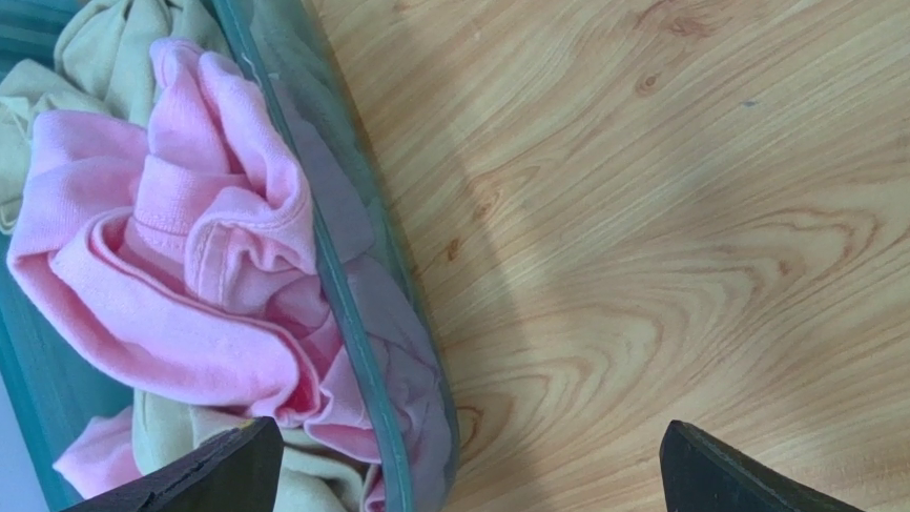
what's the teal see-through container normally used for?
storing or carrying items
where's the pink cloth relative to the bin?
The pink cloth is inside the bin, on top of some beige fabric.
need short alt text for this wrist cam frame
Crumpled pink and beige fabric in a translucent teal bin on a wood-grain surface.
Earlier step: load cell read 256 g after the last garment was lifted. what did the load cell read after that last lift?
256 g
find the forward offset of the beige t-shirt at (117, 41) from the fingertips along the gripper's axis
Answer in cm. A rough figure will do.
24 cm
